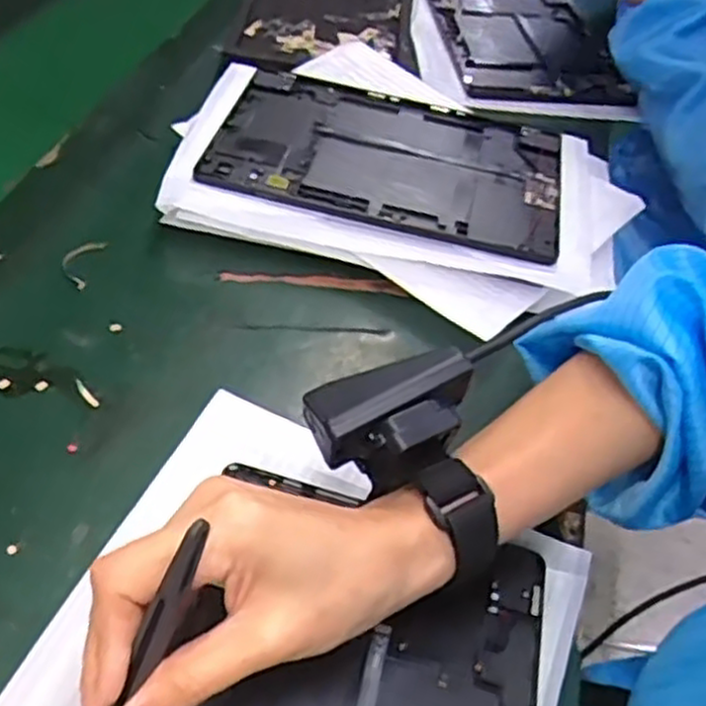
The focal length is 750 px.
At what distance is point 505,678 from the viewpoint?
1.033ft

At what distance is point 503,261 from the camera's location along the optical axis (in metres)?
0.46

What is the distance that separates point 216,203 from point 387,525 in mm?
257

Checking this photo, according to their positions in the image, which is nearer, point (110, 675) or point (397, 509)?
point (110, 675)

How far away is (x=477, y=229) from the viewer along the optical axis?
48.0 cm

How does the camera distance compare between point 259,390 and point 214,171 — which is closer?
point 259,390

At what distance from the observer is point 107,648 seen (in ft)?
0.78

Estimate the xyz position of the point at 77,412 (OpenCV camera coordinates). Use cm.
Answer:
(-13.9, 3.0, 37.4)

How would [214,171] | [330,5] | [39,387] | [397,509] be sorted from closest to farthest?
[397,509] < [39,387] < [214,171] < [330,5]

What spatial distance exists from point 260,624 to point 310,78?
0.45 m

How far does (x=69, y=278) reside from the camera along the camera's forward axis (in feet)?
1.43

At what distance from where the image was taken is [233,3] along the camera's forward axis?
68.9 centimetres

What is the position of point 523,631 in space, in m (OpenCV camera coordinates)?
(0.073, 0.120, 0.328)

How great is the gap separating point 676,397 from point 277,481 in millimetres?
179

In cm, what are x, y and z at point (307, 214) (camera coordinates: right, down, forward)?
(-2.9, -8.7, 47.3)

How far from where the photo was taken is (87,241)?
467 mm

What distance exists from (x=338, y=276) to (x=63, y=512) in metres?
0.22

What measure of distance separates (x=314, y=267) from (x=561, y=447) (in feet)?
0.69

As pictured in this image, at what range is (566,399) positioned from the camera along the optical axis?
331mm

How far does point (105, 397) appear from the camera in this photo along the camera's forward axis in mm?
383

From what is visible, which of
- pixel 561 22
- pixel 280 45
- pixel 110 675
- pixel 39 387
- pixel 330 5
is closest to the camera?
pixel 110 675

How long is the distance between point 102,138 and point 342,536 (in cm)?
40.1

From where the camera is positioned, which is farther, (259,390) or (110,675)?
(259,390)
